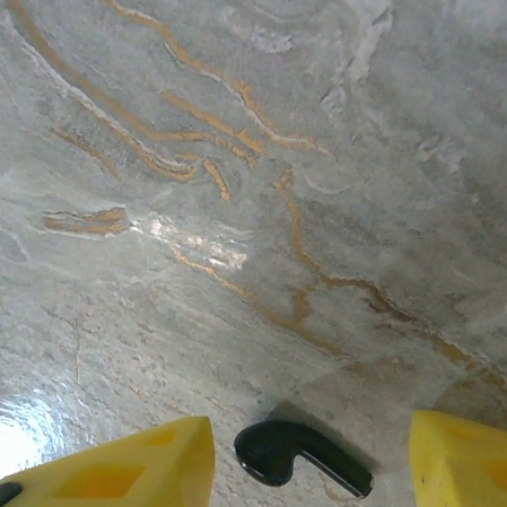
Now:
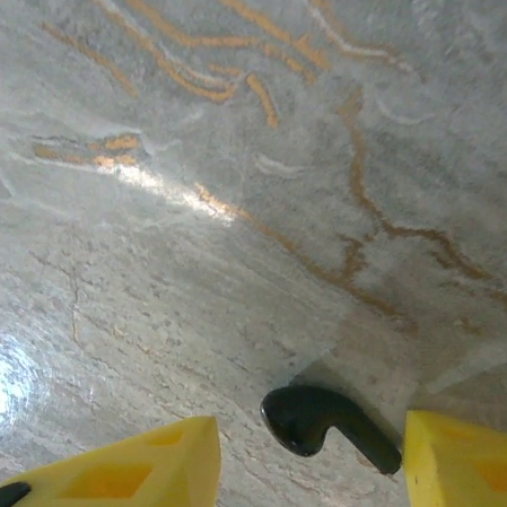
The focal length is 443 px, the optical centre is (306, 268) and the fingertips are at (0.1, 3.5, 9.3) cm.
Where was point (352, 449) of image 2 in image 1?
[321, 484]
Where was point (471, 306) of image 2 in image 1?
[404, 346]
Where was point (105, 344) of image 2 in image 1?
[103, 386]
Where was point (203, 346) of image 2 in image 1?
[184, 386]
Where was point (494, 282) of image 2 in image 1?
[420, 324]
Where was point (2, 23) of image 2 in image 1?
[22, 128]
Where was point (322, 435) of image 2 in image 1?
[290, 462]
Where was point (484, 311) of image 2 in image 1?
[416, 349]
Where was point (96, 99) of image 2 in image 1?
[91, 182]
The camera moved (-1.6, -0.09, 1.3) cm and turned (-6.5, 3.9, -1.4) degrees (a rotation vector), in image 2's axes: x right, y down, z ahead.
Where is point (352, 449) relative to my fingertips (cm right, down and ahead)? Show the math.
Same point in image 1: (321, 484)
Lens distortion: small
Without the rotation = (321, 484) rotated by (6.5, -3.9, 1.4) degrees = (286, 425)
Shift in x = 286 − 352 = -66 px
Pixels from centre = 286 − 306 = -20 px
Depth = (focal length × move right − pixels from centre × move ahead) ÷ shift = (443 × (-1.6) − (-20) × 1.3) ÷ (-66) = (-708.8 − (-26)) ÷ (-66) = -682.8 ÷ (-66) = 10.3 cm
Right of the camera = (x − centre x) × depth ÷ focal length = (352 − 306) × 10.3 ÷ 443 = 1.1 cm
Down from the camera = (y − centre y) × depth ÷ focal length = (449 − 268) × 10.3 ÷ 443 = 4.2 cm
Offset = (right, down, depth) − fingertips = (1.1, 4.2, 10.3) − (0.1, 3.5, 9.3) = (1.0, 0.7, 1.0) cm
If I closed now, would that point be between the fingertips? maybe
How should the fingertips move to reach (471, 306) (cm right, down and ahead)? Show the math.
Same point in image 1: (404, 346)
Lens distortion: small
Without the rotation = (404, 346) rotated by (6.5, -3.9, 1.4) degrees = (370, 296)
Shift in x = 370 − 471 = -101 px
Pixels from centre = 370 − 306 = 64 px
Depth = (focal length × move right − pixels from centre × move ahead) ÷ shift = (443 × (-1.6) − 64 × 1.3) ÷ (-101) = (-708.8 − 83.2) ÷ (-101) = -792 ÷ (-101) = 7.8 cm
Right of the camera = (x − centre x) × depth ÷ focal length = (471 − 306) × 7.8 ÷ 443 = 2.9 cm
Down from the camera = (y − centre y) × depth ÷ focal length = (306 − 268) × 7.8 ÷ 443 = 0.7 cm
Offset = (right, down, depth) − fingertips = (2.9, 0.7, 7.8) − (0.1, 3.5, 9.3) = (2.8, -2.8, -1.5) cm
If I closed now, would that point be between the fingertips? no
